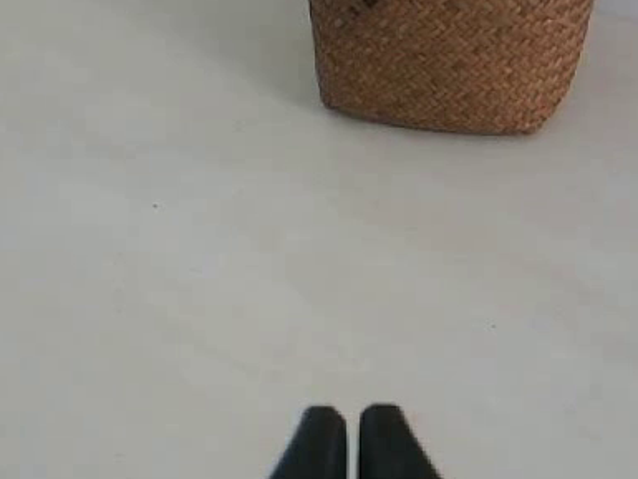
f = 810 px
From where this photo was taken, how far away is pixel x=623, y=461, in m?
That's 0.383 metres.
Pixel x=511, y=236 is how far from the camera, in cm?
Estimated at 50.1 centimetres.
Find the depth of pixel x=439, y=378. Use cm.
About 42.7 centimetres.
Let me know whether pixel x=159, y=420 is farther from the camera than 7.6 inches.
Yes
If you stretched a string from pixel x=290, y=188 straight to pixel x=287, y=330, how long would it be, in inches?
Approximately 5.0 inches.
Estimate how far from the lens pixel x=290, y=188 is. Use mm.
That's 553 millimetres.
